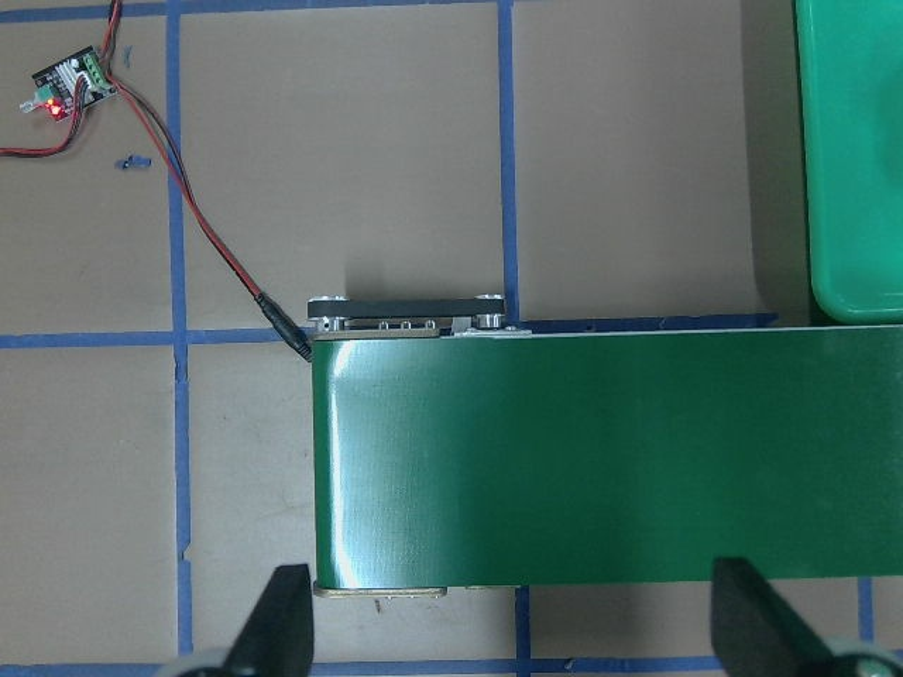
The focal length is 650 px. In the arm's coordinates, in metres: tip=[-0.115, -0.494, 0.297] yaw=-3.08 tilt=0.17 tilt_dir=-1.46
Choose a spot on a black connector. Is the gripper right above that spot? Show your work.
Black connector: at (292, 334)
Spot straight below the gripper: (483, 457)
Gap right in the image ~ -0.132 m
Gap up in the image ~ 0.080 m
Image right, in the arm's axes = (cos(yaw), sin(yaw)) = (cos(-3.08), sin(-3.08)) = (-0.998, -0.062)
Image up, in the arm's axes = (-sin(yaw), cos(yaw)) = (0.062, -0.998)
Move = gap right * image right + gap up * image up = -0.132 * (-0.998, -0.062) + 0.080 * (0.062, -0.998) = (0.137, -0.072) m
Target = tip + move = (-0.115, -0.494) + (0.137, -0.072) = (0.022, -0.566) m
Length of the move = sqrt(0.137**2 + (-0.072)**2) = 0.155 m
Lined up (within 0.02 m)? 0.155 >= 0.02, so no
